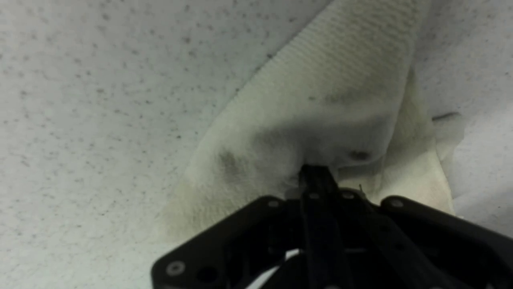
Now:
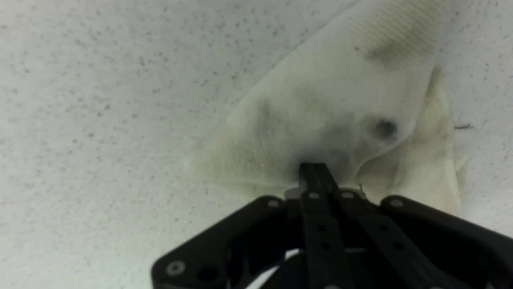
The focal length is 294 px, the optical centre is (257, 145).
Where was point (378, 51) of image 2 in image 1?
moved
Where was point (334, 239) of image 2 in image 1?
on the gripper
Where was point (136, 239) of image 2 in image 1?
out of view
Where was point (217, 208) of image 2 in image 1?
[53, 48]
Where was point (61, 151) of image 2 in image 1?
out of view
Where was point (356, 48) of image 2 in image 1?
moved
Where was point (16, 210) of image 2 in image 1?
out of view
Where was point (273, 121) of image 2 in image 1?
moved
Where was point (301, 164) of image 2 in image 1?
moved
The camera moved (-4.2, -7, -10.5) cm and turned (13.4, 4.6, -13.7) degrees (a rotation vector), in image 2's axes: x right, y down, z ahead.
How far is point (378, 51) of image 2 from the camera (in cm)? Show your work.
In image 1: it moved, so can't triangulate
Estimated depth ≈ 14.3 cm
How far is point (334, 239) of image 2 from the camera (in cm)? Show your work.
In image 1: it moves with the camera, so can't triangulate
Estimated depth ≈ 9.2 cm
